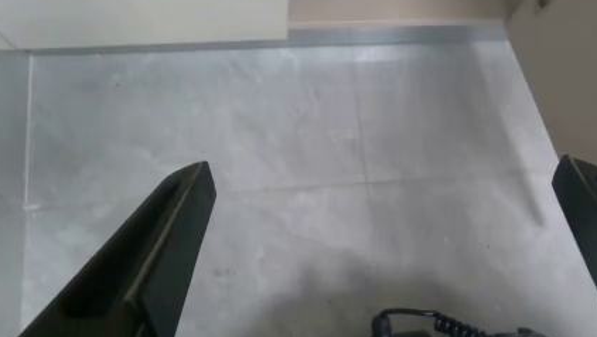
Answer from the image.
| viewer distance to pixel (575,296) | 761 millimeters. |
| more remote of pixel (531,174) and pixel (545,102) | Pixel (531,174). |
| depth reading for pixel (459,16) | 742 millimeters. |
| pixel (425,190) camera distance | 796 millimeters. |
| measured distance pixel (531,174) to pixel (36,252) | 838 millimeters. |
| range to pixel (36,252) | 751 millimeters. |
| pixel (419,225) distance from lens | 781 millimeters. |
